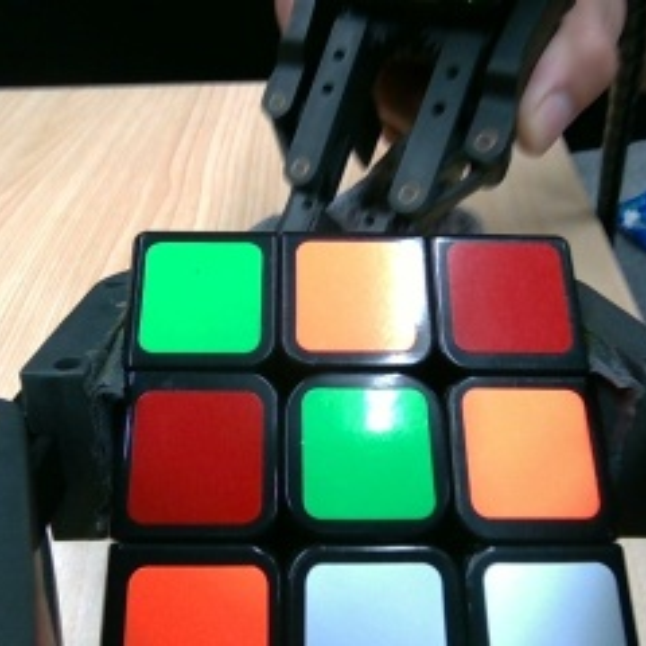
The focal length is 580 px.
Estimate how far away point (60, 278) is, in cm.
30.5
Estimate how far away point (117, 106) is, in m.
0.445
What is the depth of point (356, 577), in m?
0.072
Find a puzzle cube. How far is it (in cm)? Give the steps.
Position in the image: (367, 450)
Opposite edges: (125, 438), (601, 438)
Span in pixels = 601 - 125 = 476 px
Actual span: about 6.3 cm
Distance = focal length * actual span / span in pixels = 580 * 6.3 / 476 = 7.7 cm
